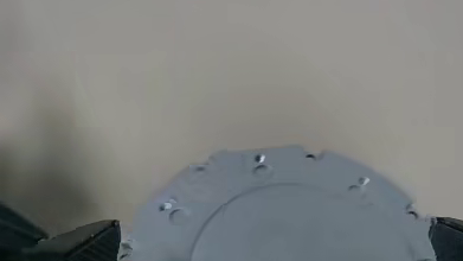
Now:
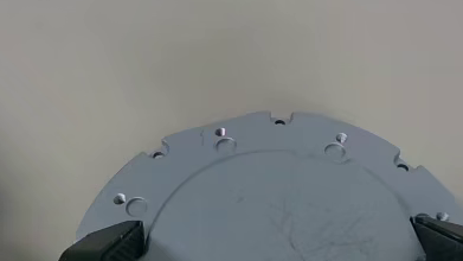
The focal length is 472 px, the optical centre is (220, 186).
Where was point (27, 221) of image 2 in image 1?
hidden
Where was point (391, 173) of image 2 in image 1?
moved
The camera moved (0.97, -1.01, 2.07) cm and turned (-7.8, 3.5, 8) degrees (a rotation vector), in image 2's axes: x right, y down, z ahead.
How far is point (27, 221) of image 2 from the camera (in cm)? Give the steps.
Same point in image 1: hidden, so can't triangulate
Depth ~ 14.5 cm
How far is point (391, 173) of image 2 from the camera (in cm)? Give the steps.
Same point in image 1: it moved, so can't triangulate
Depth ~ 10.4 cm
